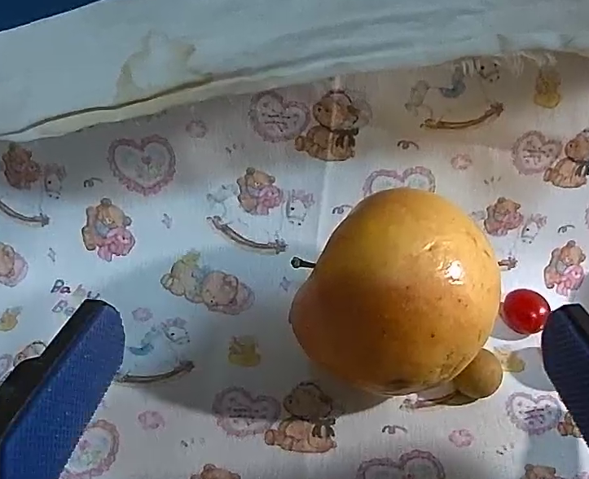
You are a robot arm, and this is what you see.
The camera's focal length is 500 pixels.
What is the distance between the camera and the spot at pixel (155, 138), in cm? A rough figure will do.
I'd estimate 24 centimeters.

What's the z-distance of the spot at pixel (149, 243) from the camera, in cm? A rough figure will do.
Around 26 centimeters.

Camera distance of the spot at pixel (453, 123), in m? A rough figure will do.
It's 0.22 meters away.

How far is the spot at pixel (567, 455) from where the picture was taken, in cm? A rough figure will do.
Estimated at 19 centimeters.

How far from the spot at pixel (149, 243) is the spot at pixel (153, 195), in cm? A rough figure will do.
It's about 3 centimeters.

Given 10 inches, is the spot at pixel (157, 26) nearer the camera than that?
yes

